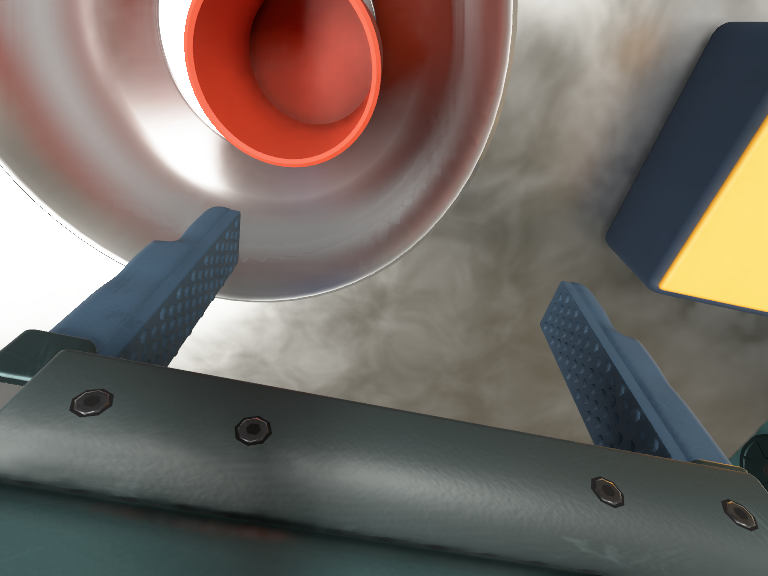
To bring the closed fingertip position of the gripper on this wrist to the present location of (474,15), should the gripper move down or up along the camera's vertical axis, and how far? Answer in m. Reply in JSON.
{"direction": "up", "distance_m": 0.122}

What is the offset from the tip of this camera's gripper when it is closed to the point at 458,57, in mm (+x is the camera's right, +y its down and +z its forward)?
(34, -115, 76)

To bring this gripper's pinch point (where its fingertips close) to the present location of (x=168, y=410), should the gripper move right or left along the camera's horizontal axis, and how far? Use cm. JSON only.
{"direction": "left", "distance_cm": 3.4}

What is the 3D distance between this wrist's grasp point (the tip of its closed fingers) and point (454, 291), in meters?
0.22

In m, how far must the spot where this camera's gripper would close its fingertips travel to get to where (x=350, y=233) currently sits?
0.13

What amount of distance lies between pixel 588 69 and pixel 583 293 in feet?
0.67

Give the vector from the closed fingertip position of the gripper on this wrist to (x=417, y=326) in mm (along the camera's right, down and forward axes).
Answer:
(24, 40, 234)

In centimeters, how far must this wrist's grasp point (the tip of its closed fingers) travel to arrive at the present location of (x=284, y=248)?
14.9

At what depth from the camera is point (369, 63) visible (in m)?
0.27

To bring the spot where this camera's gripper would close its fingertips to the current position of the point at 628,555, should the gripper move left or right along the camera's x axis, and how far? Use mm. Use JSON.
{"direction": "right", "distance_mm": 25}

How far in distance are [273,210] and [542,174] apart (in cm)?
19.3

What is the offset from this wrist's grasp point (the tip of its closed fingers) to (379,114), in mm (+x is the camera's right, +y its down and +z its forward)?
(-8, -106, 128)

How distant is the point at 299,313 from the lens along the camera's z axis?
384 mm

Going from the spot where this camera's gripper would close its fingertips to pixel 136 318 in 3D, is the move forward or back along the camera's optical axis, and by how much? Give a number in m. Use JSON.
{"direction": "back", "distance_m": 0.063}

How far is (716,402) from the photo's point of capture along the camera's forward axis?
422 mm

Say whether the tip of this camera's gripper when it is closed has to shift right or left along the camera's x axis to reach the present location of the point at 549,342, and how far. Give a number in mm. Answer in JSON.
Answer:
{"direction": "right", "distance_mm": 51}

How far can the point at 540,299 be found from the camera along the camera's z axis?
0.37 meters

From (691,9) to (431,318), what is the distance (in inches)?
10.56

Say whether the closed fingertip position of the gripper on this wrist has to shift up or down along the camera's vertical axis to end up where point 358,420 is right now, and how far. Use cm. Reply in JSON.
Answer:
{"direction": "down", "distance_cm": 2.5}

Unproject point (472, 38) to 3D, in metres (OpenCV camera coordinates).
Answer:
(0.043, -0.121, 0.210)
